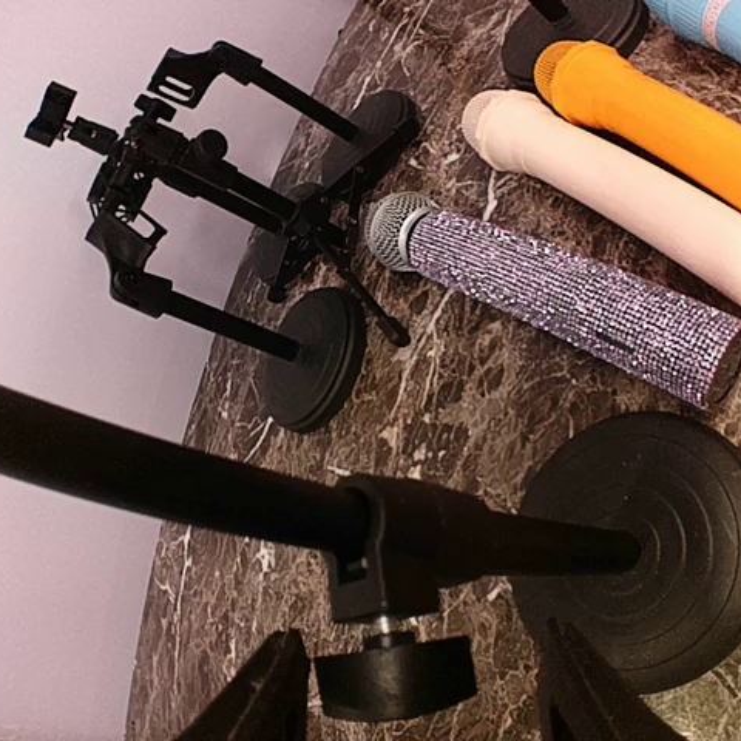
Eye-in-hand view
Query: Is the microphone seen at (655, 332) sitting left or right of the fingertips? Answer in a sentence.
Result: With the gripper as reference, the microphone seen at (655, 332) sits to the right.
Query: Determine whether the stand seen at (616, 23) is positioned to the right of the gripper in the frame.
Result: Yes
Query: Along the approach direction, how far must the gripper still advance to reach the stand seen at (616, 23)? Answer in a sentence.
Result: Counting only the direction the gripper points, the stand seen at (616, 23) is ahead of the jaw tips by 0.257 m.
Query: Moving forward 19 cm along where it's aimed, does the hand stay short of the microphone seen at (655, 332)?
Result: No
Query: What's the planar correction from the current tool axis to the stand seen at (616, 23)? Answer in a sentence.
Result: The sideways and vertical offset from the gripper's axis to the stand seen at (616, 23) is 0.121 m to the right and 0.176 m up.
